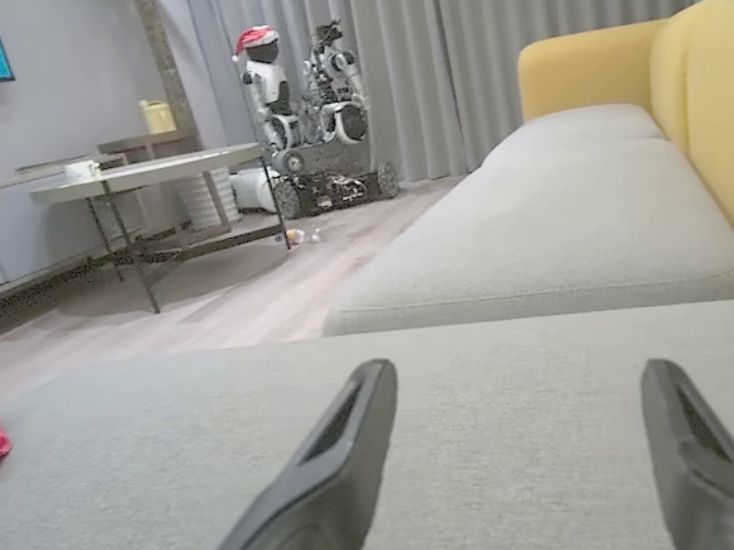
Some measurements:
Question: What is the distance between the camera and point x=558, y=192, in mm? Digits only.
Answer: 1025

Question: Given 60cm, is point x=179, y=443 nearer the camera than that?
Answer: yes

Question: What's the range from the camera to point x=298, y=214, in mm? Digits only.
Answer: 3663

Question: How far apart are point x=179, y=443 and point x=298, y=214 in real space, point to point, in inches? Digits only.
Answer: 127.6

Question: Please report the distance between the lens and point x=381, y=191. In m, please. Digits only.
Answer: 3.645

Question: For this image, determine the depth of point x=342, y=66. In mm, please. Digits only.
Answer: 3659

